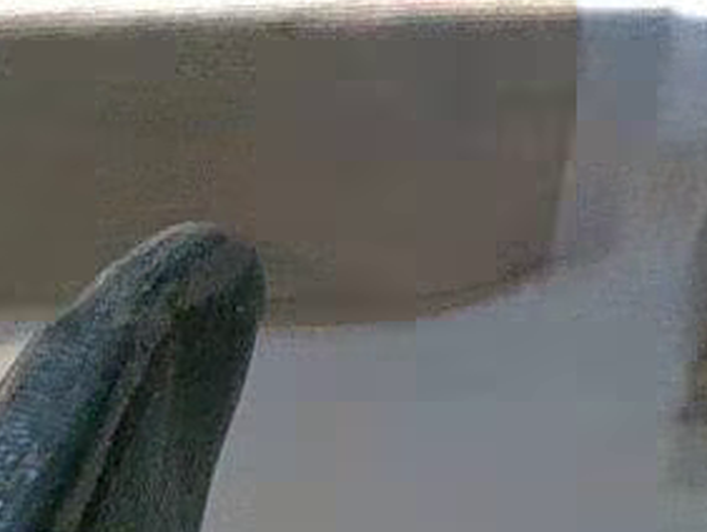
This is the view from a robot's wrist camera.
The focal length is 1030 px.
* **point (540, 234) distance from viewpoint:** 11 inches
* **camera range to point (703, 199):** 11 inches
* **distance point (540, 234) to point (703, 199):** 2 inches
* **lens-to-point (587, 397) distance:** 13 inches
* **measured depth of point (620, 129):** 10 inches
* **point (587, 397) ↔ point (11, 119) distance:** 8 inches
